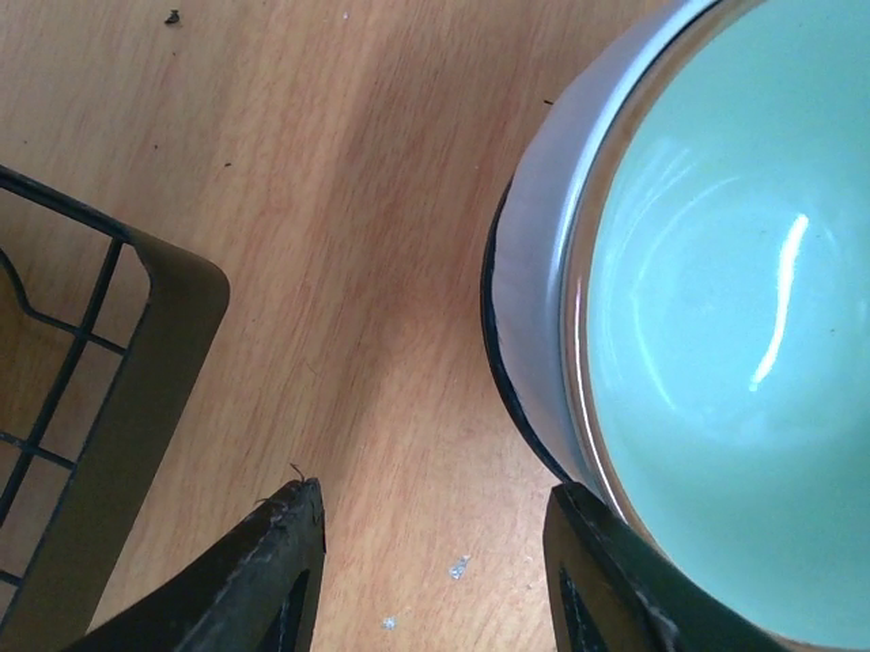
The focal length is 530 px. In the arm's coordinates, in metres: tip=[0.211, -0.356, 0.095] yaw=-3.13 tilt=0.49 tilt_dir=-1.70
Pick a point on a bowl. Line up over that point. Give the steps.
Bowl: at (681, 279)
Going straight down, the gripper lands at: (416, 429)
Gap right in the picture ≈ 0.064 m
Gap up in the picture ≈ 0.046 m
Picture right, in the arm's axes = (cos(yaw), sin(yaw)) = (cos(-3.13), sin(-3.13)) = (-1.000, -0.012)
Picture up, in the arm's axes = (-sin(yaw), cos(yaw)) = (0.012, -1.000)
Move = gap right * picture right + gap up * picture up = 0.064 * (-1.000, -0.012) + 0.046 * (0.012, -1.000) = (-0.063, -0.047) m
Target = tip + move = (0.211, -0.356) + (-0.063, -0.047) = (0.148, -0.403) m
Distance to move = sqrt((-0.063)^2 + (-0.047)^2) = 0.079 m
Lined up before moving (within 0.02 m)? 0.079 >= 0.02, so no
